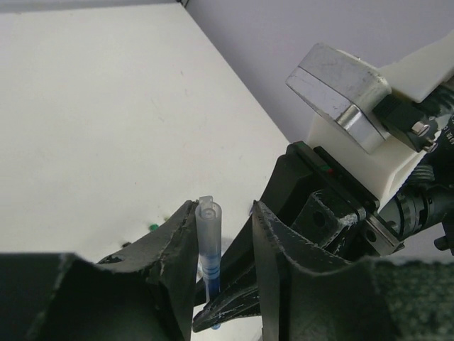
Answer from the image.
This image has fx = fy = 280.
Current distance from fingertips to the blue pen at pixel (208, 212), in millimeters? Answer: 23
